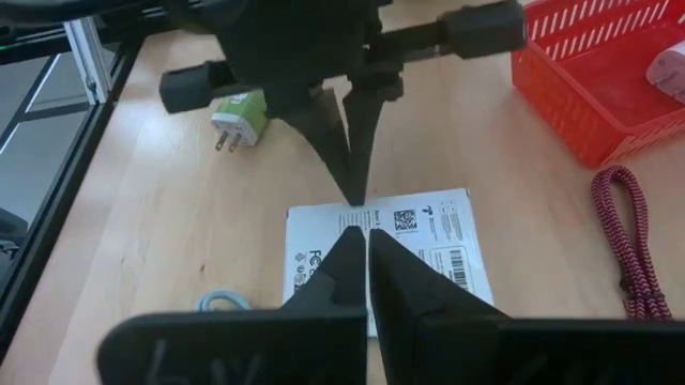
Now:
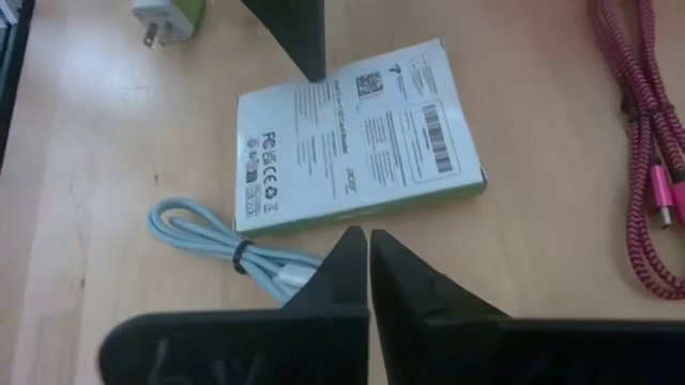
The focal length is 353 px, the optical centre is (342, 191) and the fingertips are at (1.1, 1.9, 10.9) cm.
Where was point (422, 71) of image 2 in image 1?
[450, 217]
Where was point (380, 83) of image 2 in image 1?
[414, 221]
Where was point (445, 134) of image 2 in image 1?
[468, 279]
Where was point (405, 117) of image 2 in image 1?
[434, 257]
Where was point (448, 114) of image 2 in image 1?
[471, 262]
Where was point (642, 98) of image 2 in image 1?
[637, 282]
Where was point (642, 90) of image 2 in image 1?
[637, 275]
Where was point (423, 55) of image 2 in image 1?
[451, 201]
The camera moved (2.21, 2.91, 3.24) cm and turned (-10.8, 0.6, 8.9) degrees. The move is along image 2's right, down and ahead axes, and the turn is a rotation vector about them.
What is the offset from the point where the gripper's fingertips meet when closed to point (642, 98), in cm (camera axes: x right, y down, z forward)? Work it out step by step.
In image 1: (637, 282)
Lens distortion: small
Corrected for the turn = (637, 282) rotated by (10.8, -0.6, -8.9) degrees = (631, 169)
Shift in y = 169 - 98 = 71 px
Pixels from centre = 169 - 191 = -22 px
Depth = (focal length · move down - pixels from centre · move ahead) / shift = (353 · 2.91 - (-22) · 3.24) / 71 = (1027.23 - (-71.28)) / 71 = 1098.51 / 71 = 15.5 cm
Right of the camera ≈ 13.4 cm
Down from the camera ≈ -4.1 cm
From the fingertips = (right, down, depth) - fingertips = (13.4, -4.1, 15.5) - (1.1, 1.9, 10.9) = (12.3, -6.0, 4.6) cm
Between the fingers? no
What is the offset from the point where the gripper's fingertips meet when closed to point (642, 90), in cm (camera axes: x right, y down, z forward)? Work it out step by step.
In image 1: (637, 275)
Lens distortion: small
Corrected for the turn = (637, 275) rotated by (10.8, -0.6, -8.9) degrees = (631, 162)
Shift in y = 162 - 90 = 72 px
Pixels from centre = 162 - 191 = -29 px
Depth = (focal length · move down - pixels from centre · move ahead) / shift = (353 · 2.91 - (-29) · 3.24) / 72 = (1027.23 - (-93.96)) / 72 = 1121.19 / 72 = 15.6 cm
Right of the camera ≈ 13.5 cm
Down from the camera ≈ -4.5 cm
From the fingertips = (right, down, depth) - fingertips = (13.5, -4.5, 15.6) - (1.1, 1.9, 10.9) = (12.4, -6.4, 4.7) cm
Between the fingers? no
